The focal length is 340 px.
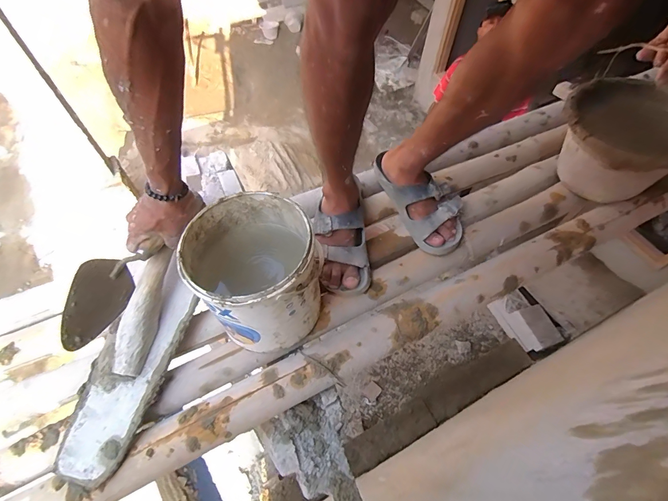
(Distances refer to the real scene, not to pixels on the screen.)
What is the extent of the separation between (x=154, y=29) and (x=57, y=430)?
1.912 ft

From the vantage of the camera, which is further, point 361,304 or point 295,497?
point 295,497

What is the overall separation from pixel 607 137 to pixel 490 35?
0.499 m

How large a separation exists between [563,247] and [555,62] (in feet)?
1.324

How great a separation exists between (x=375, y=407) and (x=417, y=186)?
2.145 m

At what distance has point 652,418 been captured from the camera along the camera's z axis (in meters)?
0.466

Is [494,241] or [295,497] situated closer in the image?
[494,241]

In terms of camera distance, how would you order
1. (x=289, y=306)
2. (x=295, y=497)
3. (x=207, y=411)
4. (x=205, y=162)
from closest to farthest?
(x=289, y=306)
(x=207, y=411)
(x=205, y=162)
(x=295, y=497)

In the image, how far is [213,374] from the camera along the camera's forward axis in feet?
1.832

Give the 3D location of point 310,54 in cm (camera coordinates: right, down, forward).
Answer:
(-2.6, -21.7, 38.2)

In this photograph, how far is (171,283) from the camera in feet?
1.938

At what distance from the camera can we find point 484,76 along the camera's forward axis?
45.7 centimetres

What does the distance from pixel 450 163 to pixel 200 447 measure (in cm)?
77.7

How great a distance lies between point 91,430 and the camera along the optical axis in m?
0.503

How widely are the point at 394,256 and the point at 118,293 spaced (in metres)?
0.486

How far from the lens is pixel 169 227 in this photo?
0.518 m

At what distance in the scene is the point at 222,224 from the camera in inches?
21.46

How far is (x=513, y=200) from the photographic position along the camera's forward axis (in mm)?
759

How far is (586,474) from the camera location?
425 millimetres

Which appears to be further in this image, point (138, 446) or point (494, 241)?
point (494, 241)

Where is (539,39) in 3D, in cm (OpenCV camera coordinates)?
(22.5, -23.1, 37.7)

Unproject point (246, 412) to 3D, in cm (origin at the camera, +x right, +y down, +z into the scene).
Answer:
(-13.5, 25.0, 53.2)

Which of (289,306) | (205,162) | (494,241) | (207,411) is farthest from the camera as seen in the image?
(205,162)
